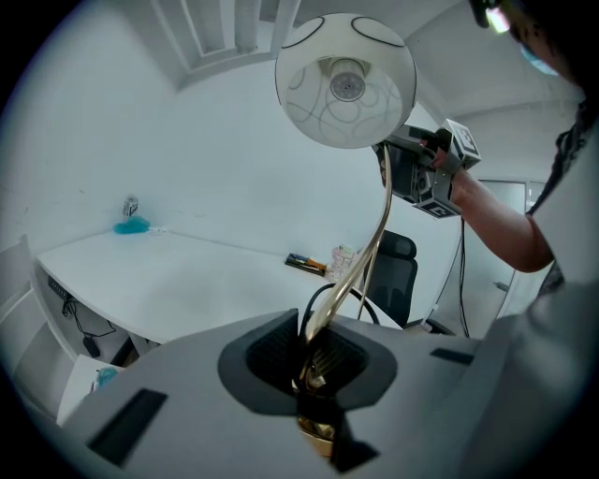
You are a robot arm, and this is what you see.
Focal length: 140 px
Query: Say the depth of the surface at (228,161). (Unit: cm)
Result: Roughly 62.6 centimeters from the viewpoint.
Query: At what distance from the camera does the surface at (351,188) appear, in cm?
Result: 82.0 centimeters.
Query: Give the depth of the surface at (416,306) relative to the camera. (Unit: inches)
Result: The depth is 55.4 inches.
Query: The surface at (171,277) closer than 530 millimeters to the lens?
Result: Yes
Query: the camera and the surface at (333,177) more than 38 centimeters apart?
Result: Yes
